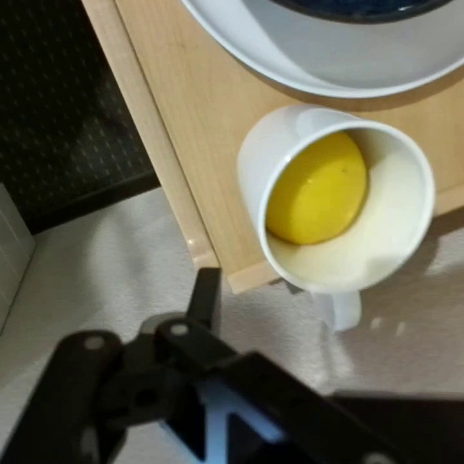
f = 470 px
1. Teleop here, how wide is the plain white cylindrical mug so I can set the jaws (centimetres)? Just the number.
12.0
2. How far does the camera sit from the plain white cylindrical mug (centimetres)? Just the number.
27.3
